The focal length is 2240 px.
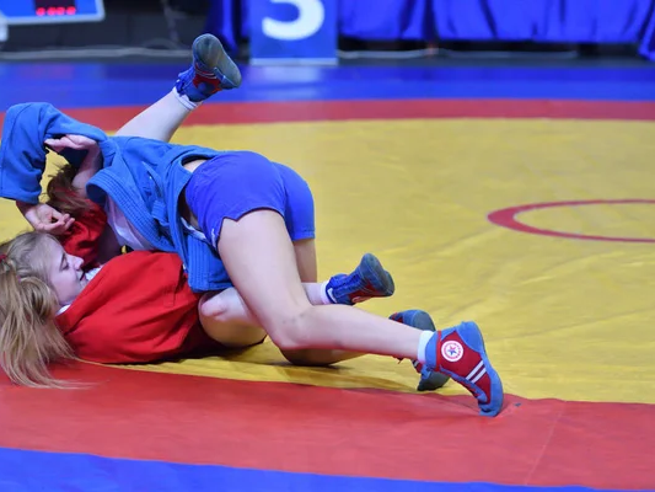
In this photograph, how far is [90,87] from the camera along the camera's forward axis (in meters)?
11.9

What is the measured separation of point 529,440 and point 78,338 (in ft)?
3.70

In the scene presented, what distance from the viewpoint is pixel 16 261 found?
4.31m

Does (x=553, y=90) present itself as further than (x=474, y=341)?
Yes

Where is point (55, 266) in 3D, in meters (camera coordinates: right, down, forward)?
(-0.53, 0.04, 4.40)

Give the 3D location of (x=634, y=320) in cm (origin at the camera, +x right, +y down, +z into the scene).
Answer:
(69, 17, 499)

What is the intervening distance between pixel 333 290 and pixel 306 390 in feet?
0.68

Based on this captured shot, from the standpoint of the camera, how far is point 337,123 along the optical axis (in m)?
9.60

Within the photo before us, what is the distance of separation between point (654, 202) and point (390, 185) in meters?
0.93

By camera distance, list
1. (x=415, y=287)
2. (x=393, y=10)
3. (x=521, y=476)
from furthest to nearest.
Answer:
(x=393, y=10) > (x=415, y=287) > (x=521, y=476)

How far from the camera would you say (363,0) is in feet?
48.5

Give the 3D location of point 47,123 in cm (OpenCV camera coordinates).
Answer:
(-57, -25, 456)

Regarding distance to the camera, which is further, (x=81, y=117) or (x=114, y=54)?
(x=114, y=54)

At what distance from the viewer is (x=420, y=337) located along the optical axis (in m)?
3.93

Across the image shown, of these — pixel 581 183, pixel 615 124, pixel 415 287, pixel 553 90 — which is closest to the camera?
pixel 415 287

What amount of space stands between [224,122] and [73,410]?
5.72 metres

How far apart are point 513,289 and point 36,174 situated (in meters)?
1.35

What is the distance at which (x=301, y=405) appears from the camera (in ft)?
13.2

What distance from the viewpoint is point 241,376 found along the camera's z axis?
4338 mm

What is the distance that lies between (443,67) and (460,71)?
588mm

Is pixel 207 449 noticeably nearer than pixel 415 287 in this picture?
Yes

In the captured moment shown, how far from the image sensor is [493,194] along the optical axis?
23.8 ft

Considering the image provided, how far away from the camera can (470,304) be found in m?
5.19
